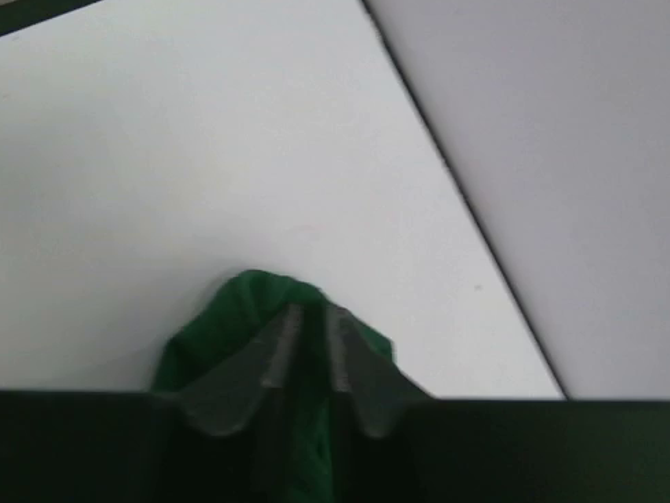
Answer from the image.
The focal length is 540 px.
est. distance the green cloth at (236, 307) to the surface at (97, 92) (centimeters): 6.1
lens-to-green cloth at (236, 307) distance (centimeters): 13.7
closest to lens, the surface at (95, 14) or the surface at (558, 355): surface at (95, 14)
